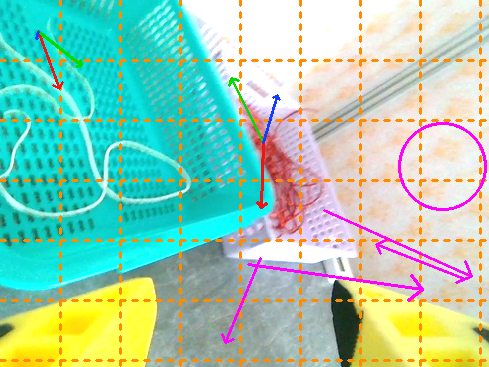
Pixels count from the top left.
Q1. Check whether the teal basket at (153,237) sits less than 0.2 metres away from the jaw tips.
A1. yes

